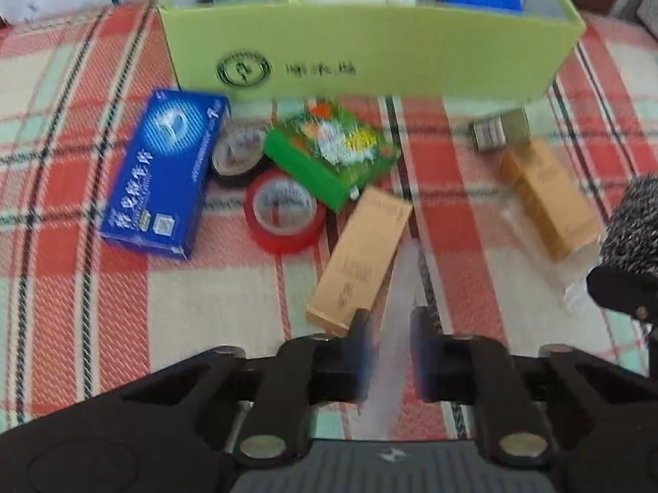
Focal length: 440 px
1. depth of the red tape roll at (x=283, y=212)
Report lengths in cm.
About 24.4 cm.
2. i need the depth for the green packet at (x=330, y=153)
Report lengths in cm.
About 24.7 cm.
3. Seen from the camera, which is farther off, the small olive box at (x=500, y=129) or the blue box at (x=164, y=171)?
The small olive box.
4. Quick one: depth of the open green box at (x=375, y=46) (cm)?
About 26.5 cm.
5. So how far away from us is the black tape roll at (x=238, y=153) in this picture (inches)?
About 10.0 in.
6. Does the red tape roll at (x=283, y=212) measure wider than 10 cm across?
No.
